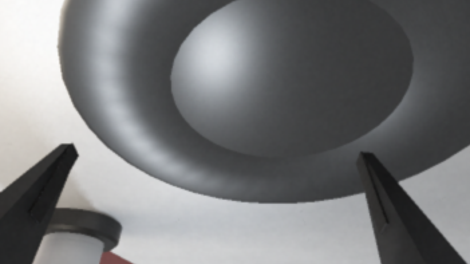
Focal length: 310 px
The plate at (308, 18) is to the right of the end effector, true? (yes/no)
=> yes
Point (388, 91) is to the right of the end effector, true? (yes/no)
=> yes
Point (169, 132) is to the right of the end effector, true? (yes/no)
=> no
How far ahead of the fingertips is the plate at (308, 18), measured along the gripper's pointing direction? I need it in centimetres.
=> approximately 5.7 cm
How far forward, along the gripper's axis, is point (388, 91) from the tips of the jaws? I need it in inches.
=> approximately 2.6 in
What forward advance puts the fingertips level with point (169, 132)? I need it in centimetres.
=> approximately 6.6 cm
